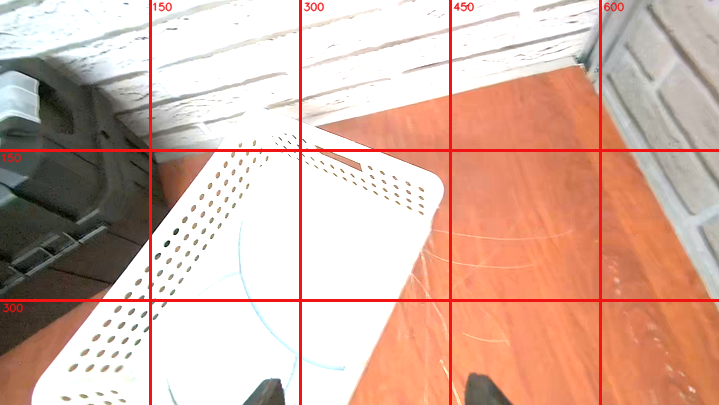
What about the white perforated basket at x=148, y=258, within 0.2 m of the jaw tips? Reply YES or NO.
NO
